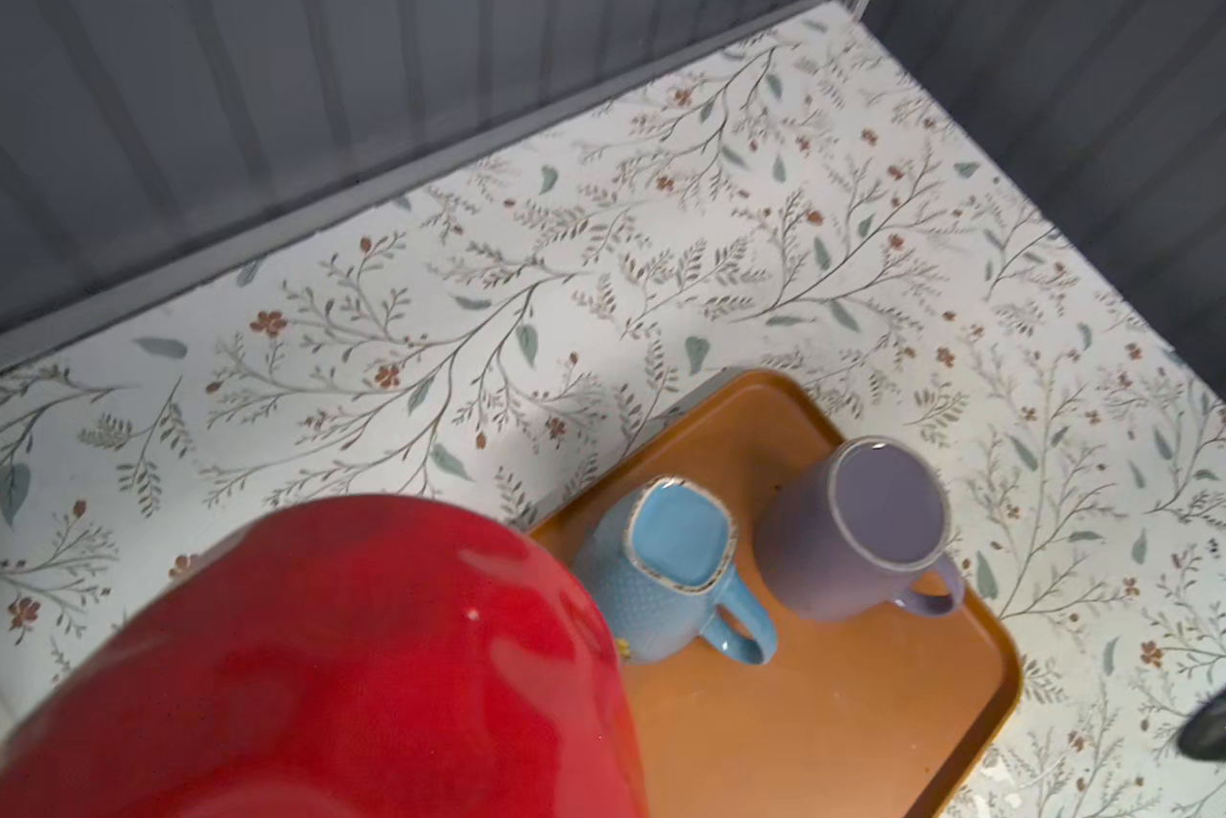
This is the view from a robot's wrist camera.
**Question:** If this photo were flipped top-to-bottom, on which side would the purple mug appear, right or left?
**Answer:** right

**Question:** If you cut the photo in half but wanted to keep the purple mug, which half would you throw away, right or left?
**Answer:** left

